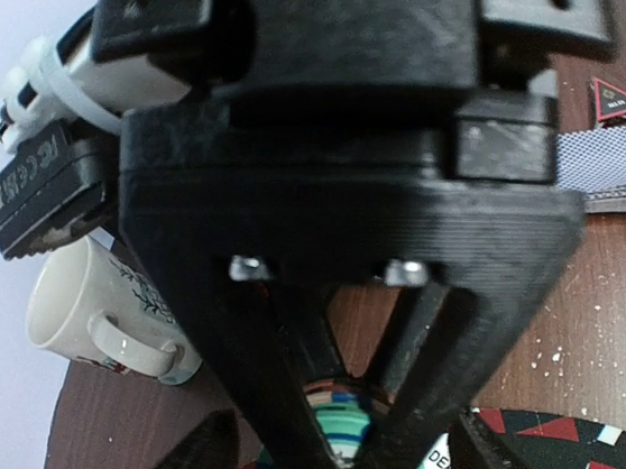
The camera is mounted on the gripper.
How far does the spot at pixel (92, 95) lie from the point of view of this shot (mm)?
approx. 73 millimeters
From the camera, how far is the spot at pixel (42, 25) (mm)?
approx. 366 millimeters
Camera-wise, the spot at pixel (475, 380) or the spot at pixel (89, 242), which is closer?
the spot at pixel (475, 380)
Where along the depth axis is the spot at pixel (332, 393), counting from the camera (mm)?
approx. 88 millimeters
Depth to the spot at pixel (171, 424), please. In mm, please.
approx. 292 millimeters
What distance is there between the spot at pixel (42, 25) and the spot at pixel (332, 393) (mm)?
approx. 562 millimeters
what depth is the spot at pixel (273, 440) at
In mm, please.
approx. 64 millimeters
